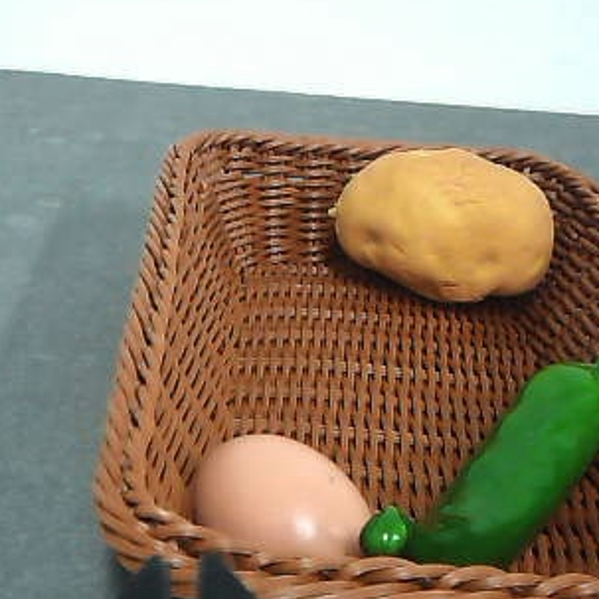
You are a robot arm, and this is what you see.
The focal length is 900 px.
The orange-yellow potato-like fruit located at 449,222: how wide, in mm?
63 mm
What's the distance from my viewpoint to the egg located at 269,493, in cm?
24.2 cm
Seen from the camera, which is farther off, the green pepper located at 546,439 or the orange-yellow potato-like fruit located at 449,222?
the orange-yellow potato-like fruit
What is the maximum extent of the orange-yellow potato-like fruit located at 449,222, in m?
0.090 m
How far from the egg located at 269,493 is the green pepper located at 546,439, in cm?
9.8 cm
